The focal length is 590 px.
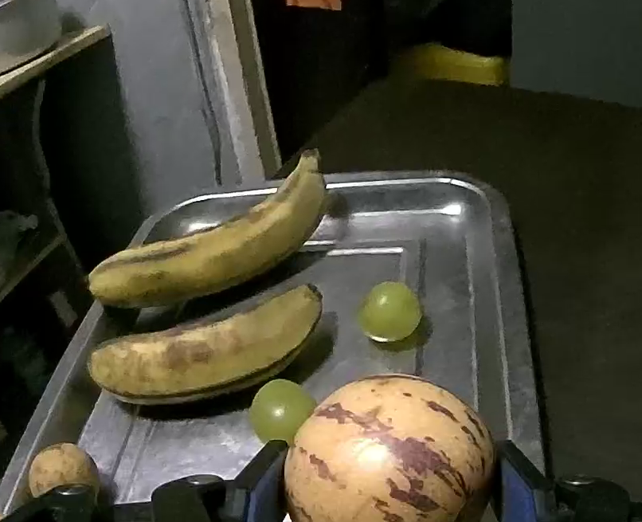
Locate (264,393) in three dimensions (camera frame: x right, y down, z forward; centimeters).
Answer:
(-2.1, 4.9, 21.8)

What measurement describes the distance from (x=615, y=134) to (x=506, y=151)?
84 millimetres

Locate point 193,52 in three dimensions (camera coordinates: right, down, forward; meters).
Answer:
(-0.205, -0.328, 0.891)

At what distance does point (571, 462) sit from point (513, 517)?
0.352 ft

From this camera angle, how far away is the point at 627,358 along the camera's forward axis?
22.3cm

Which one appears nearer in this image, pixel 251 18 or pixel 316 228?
pixel 316 228

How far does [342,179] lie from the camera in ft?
1.105

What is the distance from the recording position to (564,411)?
0.210 metres

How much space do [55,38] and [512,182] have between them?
832mm

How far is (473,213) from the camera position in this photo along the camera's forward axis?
306mm

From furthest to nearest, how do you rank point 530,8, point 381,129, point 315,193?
point 530,8 > point 381,129 > point 315,193

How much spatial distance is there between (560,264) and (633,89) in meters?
0.880

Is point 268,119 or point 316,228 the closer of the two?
point 316,228

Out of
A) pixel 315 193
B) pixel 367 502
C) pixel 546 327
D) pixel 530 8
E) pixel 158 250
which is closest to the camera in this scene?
pixel 367 502

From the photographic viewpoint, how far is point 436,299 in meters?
0.269

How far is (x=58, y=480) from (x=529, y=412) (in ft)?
0.564

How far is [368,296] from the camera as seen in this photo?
253 millimetres

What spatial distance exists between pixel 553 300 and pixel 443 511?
0.177 metres

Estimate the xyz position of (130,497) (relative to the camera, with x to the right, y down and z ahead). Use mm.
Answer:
(-76, 89, 211)

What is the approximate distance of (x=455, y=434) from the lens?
111 mm

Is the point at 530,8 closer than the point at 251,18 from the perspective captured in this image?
No

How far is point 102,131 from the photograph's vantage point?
1085 mm

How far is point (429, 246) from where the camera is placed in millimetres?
300
